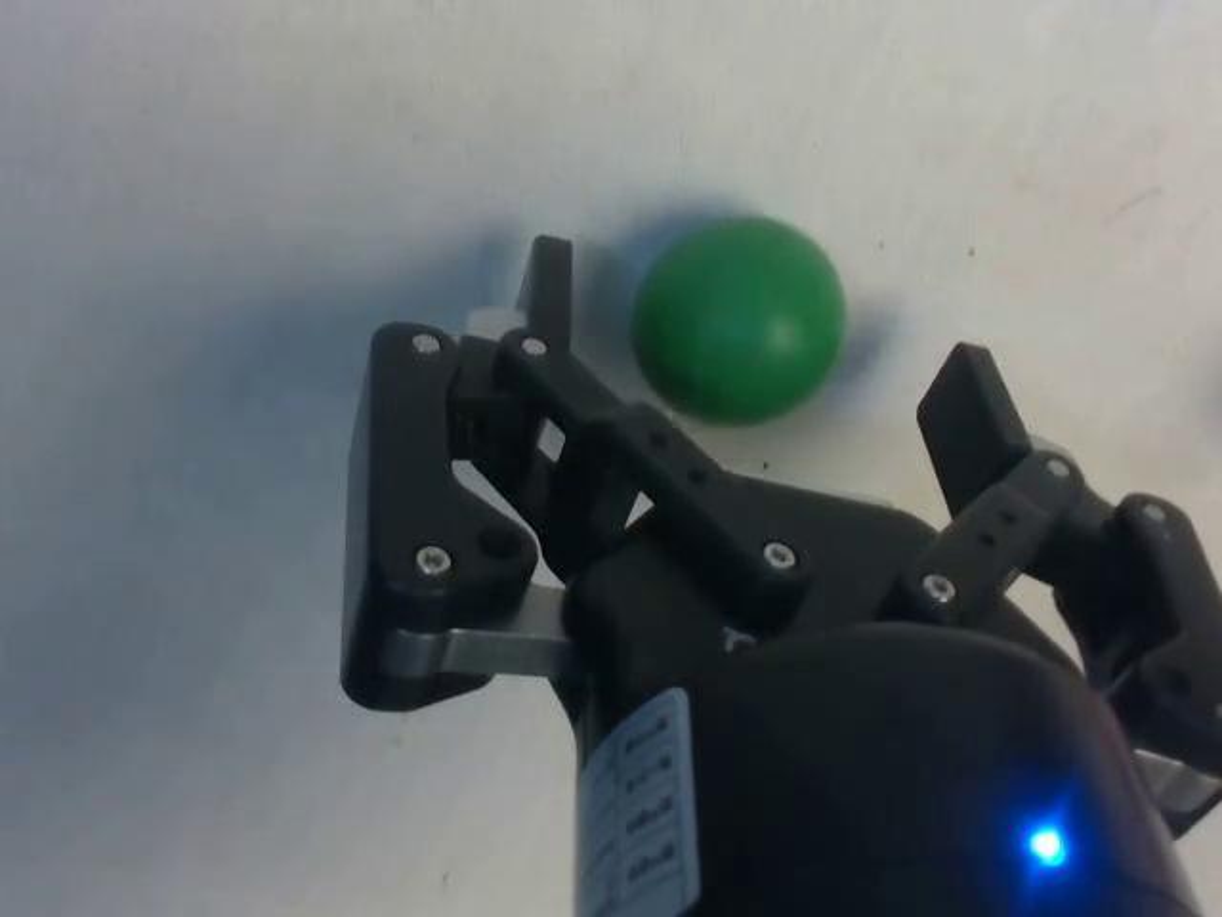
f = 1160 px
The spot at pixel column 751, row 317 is 3.8cm above the table.
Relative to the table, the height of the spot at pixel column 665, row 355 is 3.3cm.
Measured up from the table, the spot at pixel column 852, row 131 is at 0.0cm.
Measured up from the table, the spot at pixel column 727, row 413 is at 3.9cm.
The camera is 23.0cm above the table.
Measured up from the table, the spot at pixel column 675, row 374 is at 3.6cm.
